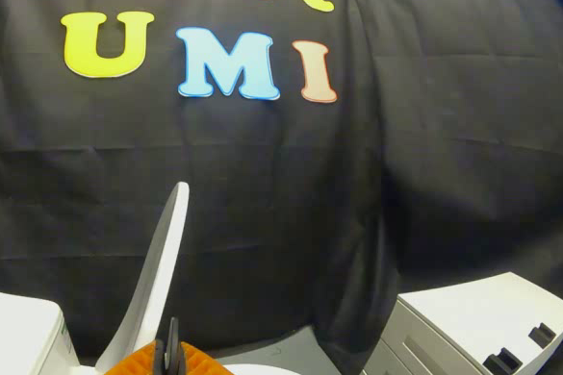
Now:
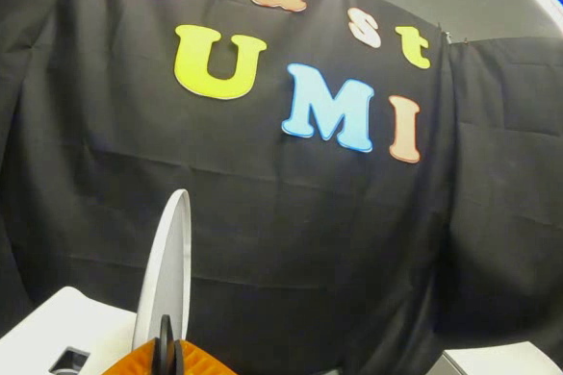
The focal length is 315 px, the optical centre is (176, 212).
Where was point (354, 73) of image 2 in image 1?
[249, 26]
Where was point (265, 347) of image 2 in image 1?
[218, 316]
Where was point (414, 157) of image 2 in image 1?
[330, 96]
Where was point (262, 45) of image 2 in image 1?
[149, 17]
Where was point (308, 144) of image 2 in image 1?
[210, 103]
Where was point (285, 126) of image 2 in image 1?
[182, 89]
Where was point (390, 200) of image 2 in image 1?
[313, 143]
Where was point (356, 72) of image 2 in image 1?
[251, 25]
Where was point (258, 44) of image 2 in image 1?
[145, 17]
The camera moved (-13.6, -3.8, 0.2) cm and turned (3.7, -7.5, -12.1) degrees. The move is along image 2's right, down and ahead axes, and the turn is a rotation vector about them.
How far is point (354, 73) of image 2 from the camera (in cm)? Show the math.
In image 1: (249, 26)
Lens distortion: too large to triangulate
Estimated depth ≈ 100.6 cm
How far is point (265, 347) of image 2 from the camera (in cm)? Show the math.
In image 1: (218, 316)
Lens distortion: too large to triangulate
Estimated depth ≈ 111.4 cm
